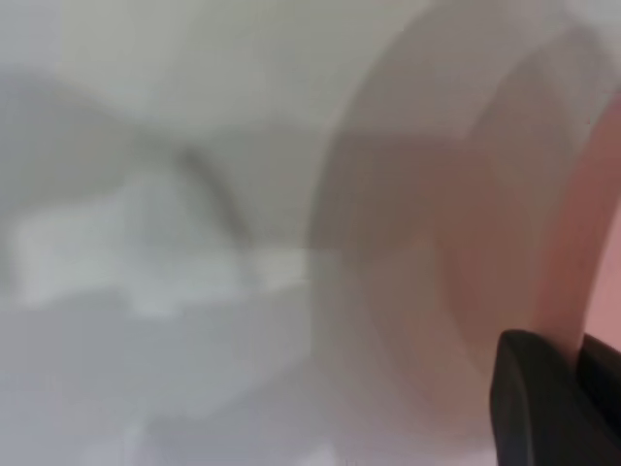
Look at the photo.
Relative to the camera, pixel <179, 245> sits at a depth of 14 centimeters.
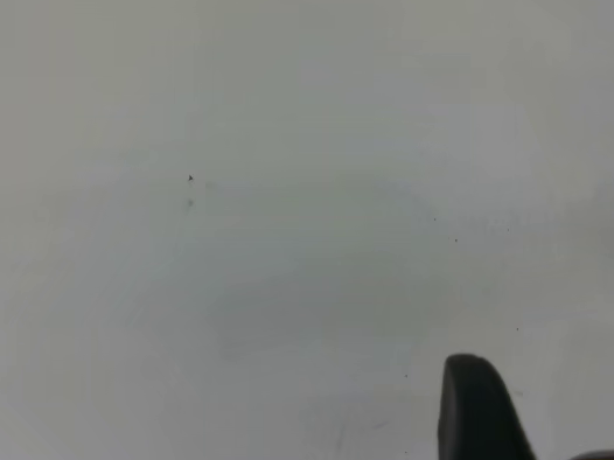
Relative to the camera, pixel <466, 55> sits at a depth of 54 centimeters.
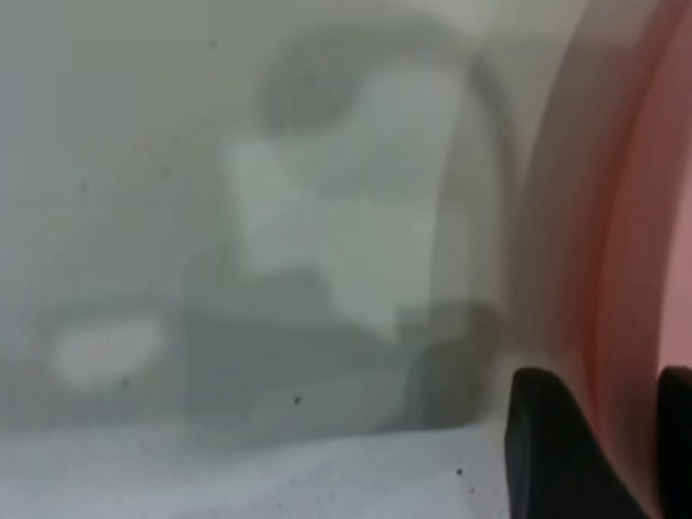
Relative to the camera, pixel <53, 162> sits at a depth of 10 centimeters.
